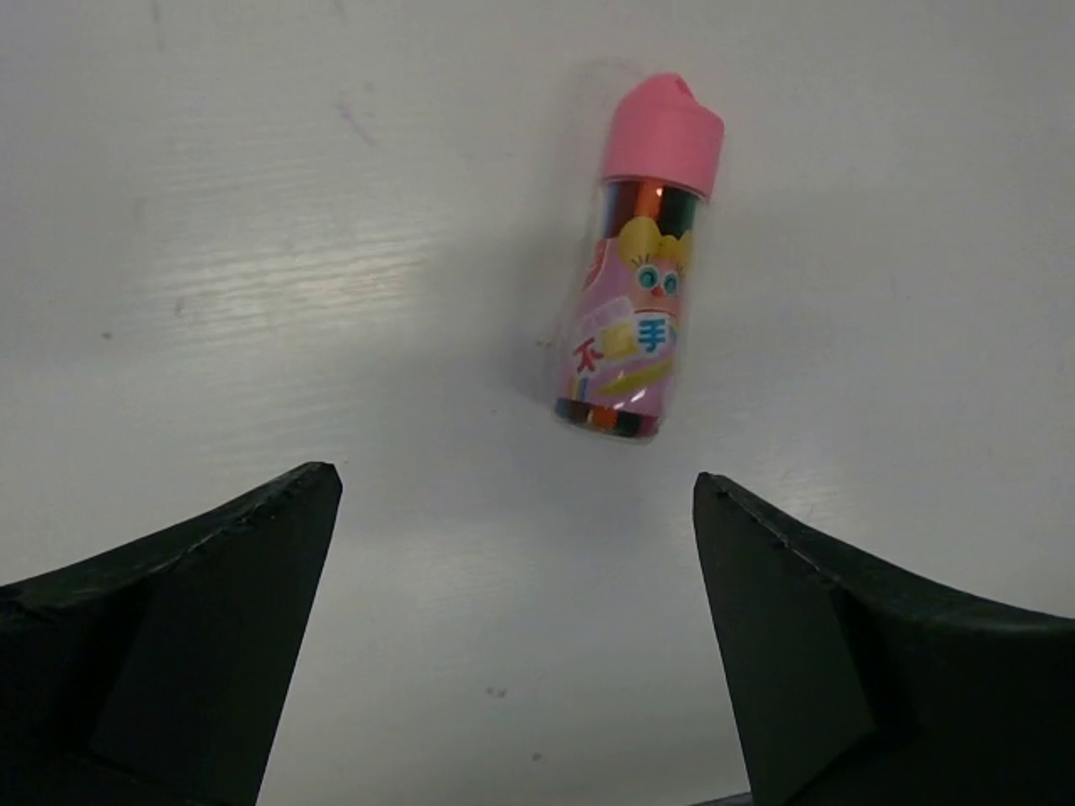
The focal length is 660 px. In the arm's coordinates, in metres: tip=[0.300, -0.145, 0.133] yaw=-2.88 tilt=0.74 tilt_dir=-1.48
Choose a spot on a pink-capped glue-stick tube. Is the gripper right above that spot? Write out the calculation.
Pink-capped glue-stick tube: pixel (662, 155)
Going straight down, the gripper lands at: (477, 400)
Error right in the picture ~ 0.063 m
Error up in the picture ~ 0.092 m
Picture right, in the arm's axes = (cos(yaw), sin(yaw)) = (cos(-2.88), sin(-2.88)) = (-0.966, -0.259)
Picture up, in the arm's axes = (-sin(yaw), cos(yaw)) = (0.259, -0.966)
Move = error right * picture right + error up * picture up = 0.063 * (-0.966, -0.259) + 0.092 * (0.259, -0.966) = (-0.037, -0.105) m
Goal = tip + move = (0.300, -0.145) + (-0.037, -0.105) = (0.263, -0.250) m
Length of the move = sqrt((-0.037)**2 + (-0.105)**2) = 0.111 m
Lined up (within 0.02 m)? 0.111 >= 0.02, so no
